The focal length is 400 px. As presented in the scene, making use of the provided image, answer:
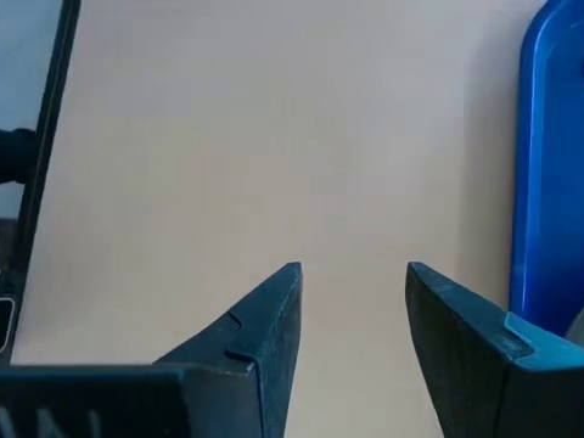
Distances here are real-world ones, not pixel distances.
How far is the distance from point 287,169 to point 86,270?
184 millimetres

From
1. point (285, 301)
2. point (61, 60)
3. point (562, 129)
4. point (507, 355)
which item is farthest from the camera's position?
point (61, 60)

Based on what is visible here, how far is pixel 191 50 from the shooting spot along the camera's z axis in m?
0.338

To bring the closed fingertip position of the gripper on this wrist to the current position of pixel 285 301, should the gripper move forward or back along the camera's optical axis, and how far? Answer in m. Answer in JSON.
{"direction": "back", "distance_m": 0.028}

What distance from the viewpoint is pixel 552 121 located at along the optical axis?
0.856 ft

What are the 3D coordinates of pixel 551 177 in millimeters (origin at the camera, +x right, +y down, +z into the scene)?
(179, -29, 256)

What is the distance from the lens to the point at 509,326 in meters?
0.068

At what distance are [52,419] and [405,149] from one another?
0.922 feet

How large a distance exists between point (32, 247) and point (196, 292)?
0.153 metres

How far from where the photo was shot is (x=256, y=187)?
0.310 m

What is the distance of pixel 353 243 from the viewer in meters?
0.288

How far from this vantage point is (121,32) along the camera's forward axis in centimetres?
35.6

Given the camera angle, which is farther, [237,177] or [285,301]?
[237,177]

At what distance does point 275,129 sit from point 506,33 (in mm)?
188

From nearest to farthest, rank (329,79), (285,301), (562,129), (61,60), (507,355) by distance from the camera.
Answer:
(507,355), (285,301), (562,129), (329,79), (61,60)

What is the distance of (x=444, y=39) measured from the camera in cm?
29.1

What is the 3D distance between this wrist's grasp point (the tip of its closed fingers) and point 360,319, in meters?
0.183

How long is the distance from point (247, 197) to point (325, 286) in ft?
0.297

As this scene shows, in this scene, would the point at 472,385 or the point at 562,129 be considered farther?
the point at 562,129

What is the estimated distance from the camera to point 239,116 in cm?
32.0

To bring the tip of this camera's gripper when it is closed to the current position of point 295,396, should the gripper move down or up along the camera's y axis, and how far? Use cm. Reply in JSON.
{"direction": "down", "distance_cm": 10.9}

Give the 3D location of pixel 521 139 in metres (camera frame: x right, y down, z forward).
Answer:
(0.156, -0.054, 0.255)

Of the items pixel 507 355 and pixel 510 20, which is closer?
pixel 507 355

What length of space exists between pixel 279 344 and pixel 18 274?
0.357 meters

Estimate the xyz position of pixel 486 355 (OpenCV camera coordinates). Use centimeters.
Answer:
(3.3, 2.3, 6.4)

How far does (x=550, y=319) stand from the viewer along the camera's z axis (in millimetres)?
241

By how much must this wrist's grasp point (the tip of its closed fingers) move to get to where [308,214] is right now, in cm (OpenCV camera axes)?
(-0.7, -2.1, 19.0)
